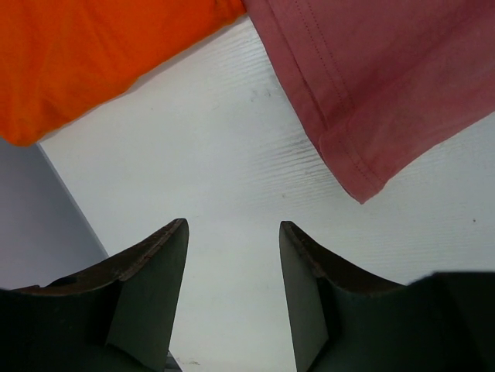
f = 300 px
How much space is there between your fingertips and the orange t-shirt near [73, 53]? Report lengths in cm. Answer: 17.3 cm
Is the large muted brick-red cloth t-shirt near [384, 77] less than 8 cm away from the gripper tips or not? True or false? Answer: False
